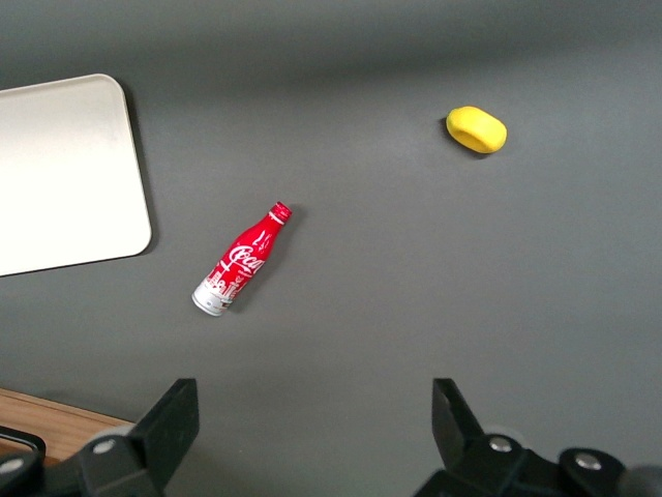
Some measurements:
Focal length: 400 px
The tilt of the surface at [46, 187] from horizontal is 1°.
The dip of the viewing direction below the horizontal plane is 85°.
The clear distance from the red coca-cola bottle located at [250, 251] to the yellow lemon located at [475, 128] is 9.7 inches.
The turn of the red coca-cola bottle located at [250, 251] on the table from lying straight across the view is 50°.
